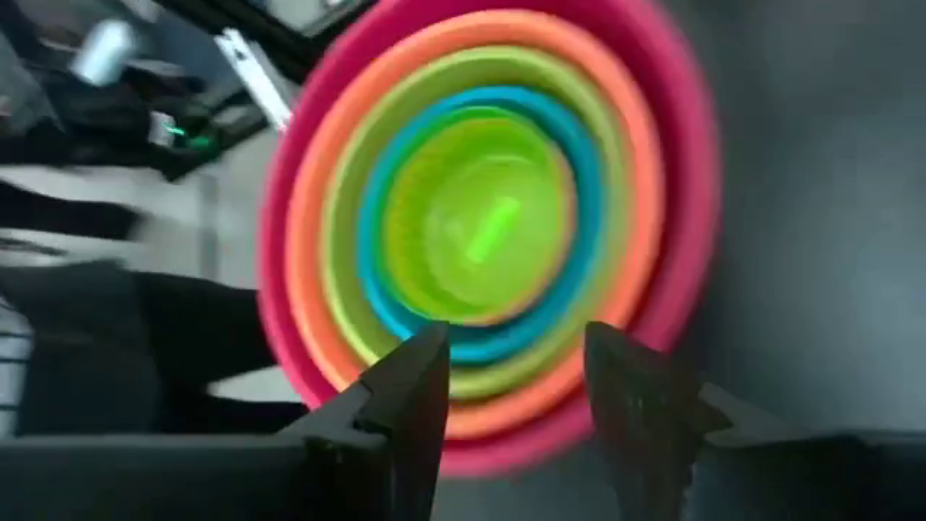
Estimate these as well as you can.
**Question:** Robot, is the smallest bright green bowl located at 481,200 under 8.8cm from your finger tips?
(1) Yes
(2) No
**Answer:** 2

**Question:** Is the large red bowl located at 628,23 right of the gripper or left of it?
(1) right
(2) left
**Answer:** 1

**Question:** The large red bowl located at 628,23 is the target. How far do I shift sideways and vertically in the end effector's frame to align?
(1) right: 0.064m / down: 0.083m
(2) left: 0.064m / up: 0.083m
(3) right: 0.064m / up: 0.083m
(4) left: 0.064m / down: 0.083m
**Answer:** 3

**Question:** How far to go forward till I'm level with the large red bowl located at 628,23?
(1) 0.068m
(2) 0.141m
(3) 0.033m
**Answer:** 2

